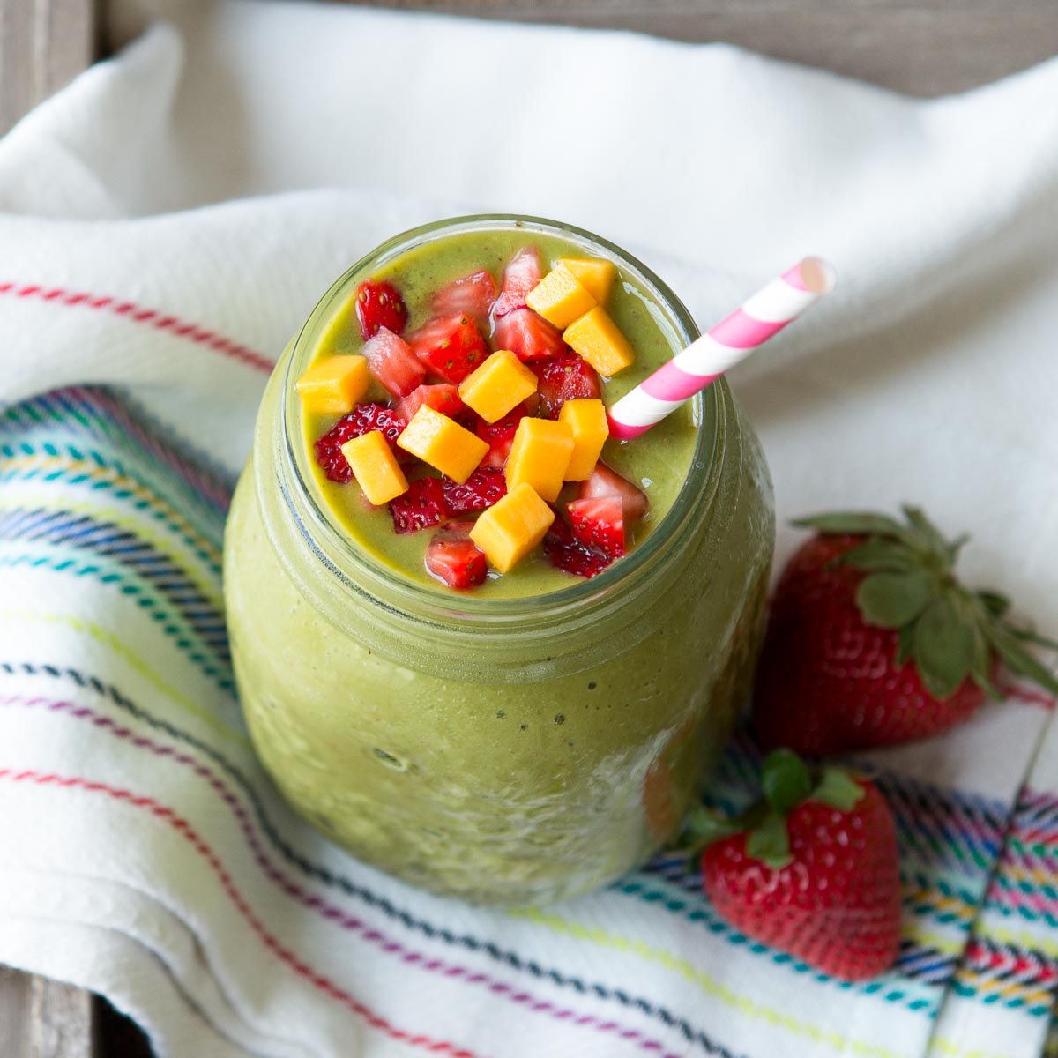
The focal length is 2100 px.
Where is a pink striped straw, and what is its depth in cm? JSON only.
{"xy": [721, 348], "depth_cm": 30.3}
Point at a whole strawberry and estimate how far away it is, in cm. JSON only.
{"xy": [811, 869], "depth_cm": 41.1}
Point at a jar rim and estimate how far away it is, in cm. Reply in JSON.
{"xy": [429, 594], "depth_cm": 31.6}
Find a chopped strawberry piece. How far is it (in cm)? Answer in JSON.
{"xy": [351, 430], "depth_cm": 33.3}
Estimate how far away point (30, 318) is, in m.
0.403
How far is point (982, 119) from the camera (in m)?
0.459
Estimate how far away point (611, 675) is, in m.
0.340
